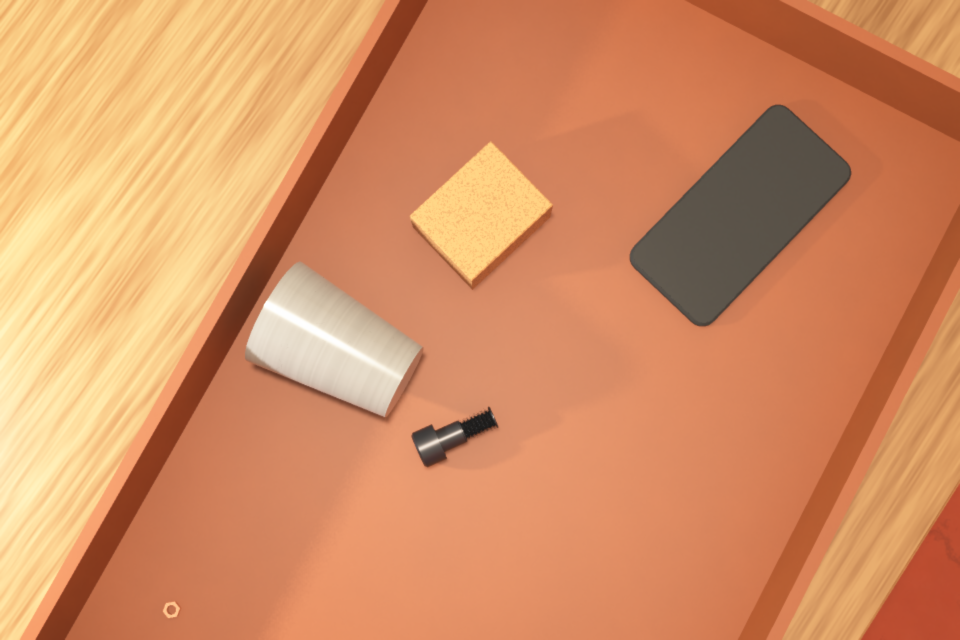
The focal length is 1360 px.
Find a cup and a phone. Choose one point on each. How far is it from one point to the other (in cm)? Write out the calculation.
Cup: at (332, 342), depth ≈ 84.2 cm
Phone: at (740, 215), depth ≈ 91.0 cm
Difference across the image ≈ 27.8 cm
Depth difference = 91.0 - 84.2 = 6.8 cm
Total distance = √(difference across the image² + depth difference²) = √(27.8² + 6.8²) = 28.6 cm
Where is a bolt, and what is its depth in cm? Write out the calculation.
Location: (449, 436)
Opposite edges: (417, 451), (494, 417)
Span in pixels = √((494 - 417)² + (451 - 417)²) = 84 px
True span ≈ 5.5 cm
Distance from the camera = focal length × true span / span in pixels = 1360 × 5.5 / 84 = 89.0 cm
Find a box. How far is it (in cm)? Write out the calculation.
Location: (481, 215)
Opposite edges: (439, 254), (523, 175)
Span in pixels = √((523 - 439)² + (254 - 175)²) = 115 px
True span ≈ 7.4 cm
Distance from the camera = focal length × true span / span in pixels = 1360 × 7.4 / 115 = 87.5 cm
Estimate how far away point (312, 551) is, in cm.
89.3
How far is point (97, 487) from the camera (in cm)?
90.2
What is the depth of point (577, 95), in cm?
93.0
